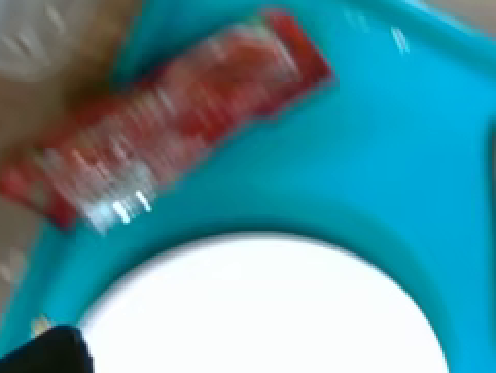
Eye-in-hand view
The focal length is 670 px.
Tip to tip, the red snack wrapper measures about 13.2 cm.
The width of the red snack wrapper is 4.4 cm.
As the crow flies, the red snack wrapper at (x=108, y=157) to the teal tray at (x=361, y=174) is 11.4 cm.
